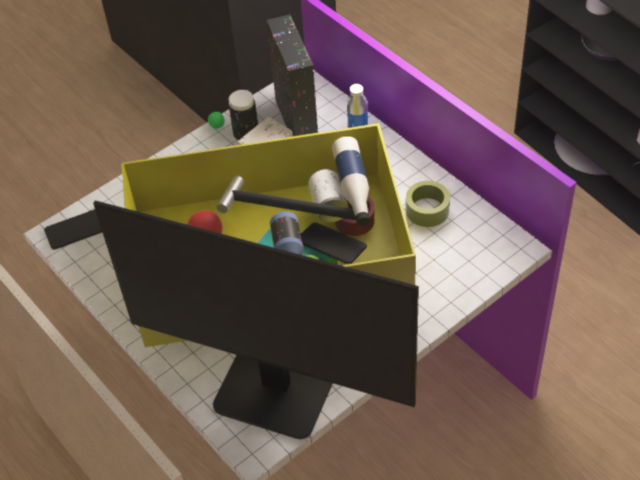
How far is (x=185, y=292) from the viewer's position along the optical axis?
212.6cm

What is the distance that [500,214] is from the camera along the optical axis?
8.509ft

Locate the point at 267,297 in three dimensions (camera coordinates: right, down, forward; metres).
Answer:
(-0.097, 0.106, 2.033)

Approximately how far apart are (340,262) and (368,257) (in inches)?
2.57

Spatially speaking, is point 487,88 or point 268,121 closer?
point 268,121

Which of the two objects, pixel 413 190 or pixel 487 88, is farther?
pixel 487 88

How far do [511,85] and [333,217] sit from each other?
152.2 cm

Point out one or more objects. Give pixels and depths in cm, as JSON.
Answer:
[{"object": "bottle", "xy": [352, 177], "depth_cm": 245.1}]

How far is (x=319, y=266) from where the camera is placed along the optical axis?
1899 mm

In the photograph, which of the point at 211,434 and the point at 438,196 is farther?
the point at 438,196

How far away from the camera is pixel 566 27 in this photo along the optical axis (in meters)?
3.342

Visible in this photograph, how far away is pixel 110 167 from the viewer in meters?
3.666

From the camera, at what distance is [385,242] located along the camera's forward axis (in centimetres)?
255.4

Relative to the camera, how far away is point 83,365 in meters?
2.110

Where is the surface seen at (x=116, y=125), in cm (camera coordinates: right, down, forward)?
(-69.8, -39.3, 379.2)

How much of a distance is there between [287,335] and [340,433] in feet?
3.109

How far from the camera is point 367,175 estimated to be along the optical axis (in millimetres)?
2688

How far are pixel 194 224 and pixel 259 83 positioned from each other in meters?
1.031
